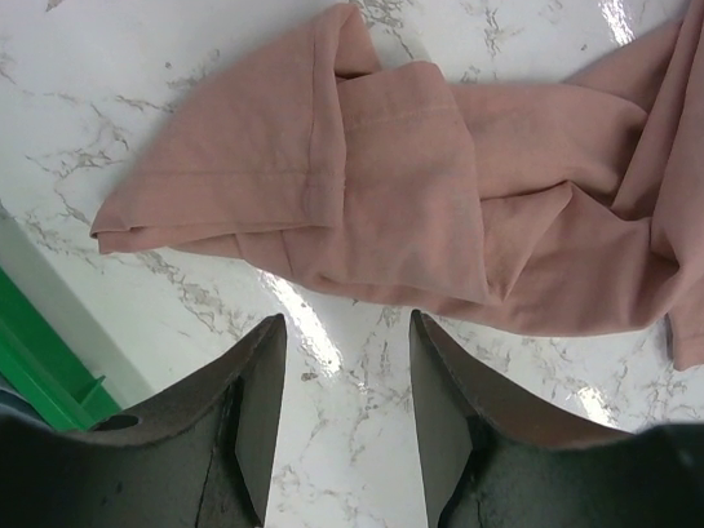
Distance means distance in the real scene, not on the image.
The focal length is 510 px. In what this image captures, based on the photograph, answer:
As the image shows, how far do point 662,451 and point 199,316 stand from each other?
0.964 feet

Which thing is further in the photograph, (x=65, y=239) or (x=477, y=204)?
(x=65, y=239)

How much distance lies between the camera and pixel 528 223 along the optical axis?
0.909 feet

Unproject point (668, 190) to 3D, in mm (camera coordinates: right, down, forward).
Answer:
(166, -39, 262)

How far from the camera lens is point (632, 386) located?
1.162ft

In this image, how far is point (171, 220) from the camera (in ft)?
0.849

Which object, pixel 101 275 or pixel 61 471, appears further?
pixel 101 275

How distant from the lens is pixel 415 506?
35.7 centimetres

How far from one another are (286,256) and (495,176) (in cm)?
12.2

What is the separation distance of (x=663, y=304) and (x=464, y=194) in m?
0.117

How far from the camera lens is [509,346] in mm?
335

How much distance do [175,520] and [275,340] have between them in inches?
2.68

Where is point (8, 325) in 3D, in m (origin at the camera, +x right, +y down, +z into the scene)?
(-0.176, 0.032, 0.257)

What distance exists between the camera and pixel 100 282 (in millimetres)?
293

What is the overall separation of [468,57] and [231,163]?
146 mm

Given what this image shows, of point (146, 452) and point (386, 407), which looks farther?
point (386, 407)

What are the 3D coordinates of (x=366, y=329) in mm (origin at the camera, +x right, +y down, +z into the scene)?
(9, 41, 320)

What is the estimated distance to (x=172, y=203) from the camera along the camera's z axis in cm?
25.8

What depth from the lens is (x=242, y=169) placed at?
0.263 meters

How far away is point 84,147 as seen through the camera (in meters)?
0.274

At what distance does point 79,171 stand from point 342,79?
0.503 ft

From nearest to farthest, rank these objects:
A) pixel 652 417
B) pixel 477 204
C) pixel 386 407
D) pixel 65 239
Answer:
pixel 477 204 < pixel 65 239 < pixel 386 407 < pixel 652 417

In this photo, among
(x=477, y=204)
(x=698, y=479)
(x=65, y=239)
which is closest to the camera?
(x=698, y=479)
